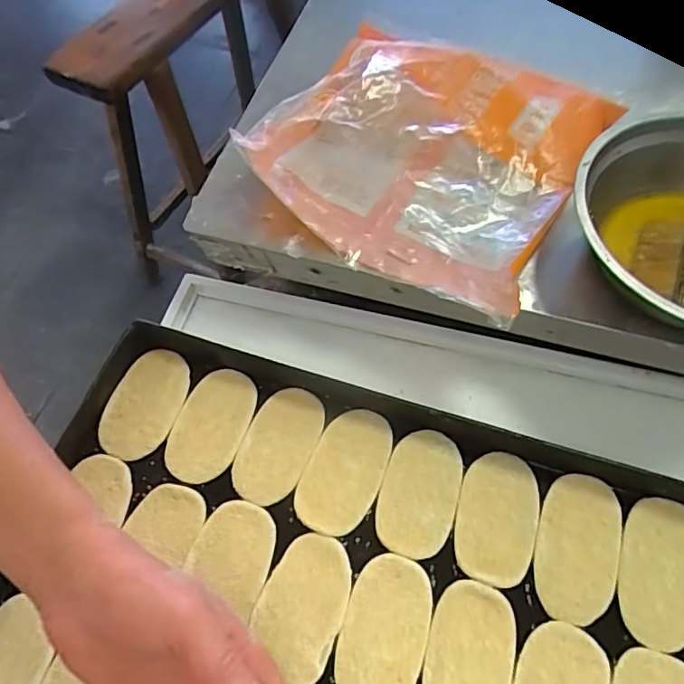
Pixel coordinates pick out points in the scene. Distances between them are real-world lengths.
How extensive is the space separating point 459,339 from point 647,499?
0.20 meters

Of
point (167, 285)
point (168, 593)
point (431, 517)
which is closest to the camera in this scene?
point (168, 593)

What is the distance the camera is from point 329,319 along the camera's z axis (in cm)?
54.4

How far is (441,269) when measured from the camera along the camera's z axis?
0.48 meters

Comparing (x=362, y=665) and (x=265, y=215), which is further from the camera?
(x=265, y=215)

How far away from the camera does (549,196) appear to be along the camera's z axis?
48.3cm

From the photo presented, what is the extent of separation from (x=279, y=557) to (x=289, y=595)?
0.03 metres

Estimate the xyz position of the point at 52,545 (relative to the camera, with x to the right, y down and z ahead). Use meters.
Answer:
(-0.154, 0.108, 0.298)

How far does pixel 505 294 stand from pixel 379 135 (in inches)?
6.49

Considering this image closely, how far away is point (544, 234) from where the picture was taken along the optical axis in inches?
18.85

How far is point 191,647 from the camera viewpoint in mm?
282

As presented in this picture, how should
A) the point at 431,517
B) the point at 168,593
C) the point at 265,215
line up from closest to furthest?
1. the point at 168,593
2. the point at 431,517
3. the point at 265,215

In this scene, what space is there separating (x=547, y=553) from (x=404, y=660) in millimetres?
133

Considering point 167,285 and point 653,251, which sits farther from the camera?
point 167,285

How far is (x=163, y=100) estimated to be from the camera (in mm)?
956

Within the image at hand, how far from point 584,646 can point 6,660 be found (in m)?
0.41

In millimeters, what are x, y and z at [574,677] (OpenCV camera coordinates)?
(162, 233, 390)

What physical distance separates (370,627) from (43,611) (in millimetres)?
218

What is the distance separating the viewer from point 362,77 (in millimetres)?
477

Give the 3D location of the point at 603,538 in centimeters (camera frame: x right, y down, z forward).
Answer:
(20.0, 15.1, 43.0)

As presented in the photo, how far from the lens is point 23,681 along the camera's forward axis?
39.0 cm

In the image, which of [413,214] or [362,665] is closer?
[362,665]

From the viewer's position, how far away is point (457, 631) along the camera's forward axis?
0.41 metres
